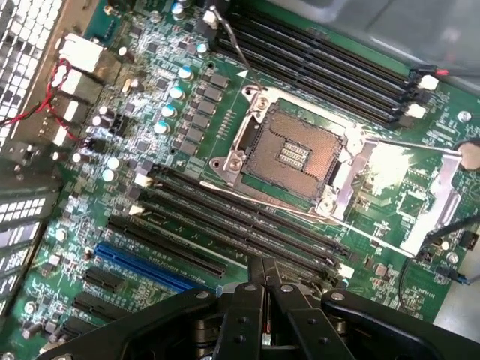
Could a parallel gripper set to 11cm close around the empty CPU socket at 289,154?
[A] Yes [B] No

[A] Yes

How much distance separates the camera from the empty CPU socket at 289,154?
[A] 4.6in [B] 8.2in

[B] 8.2in

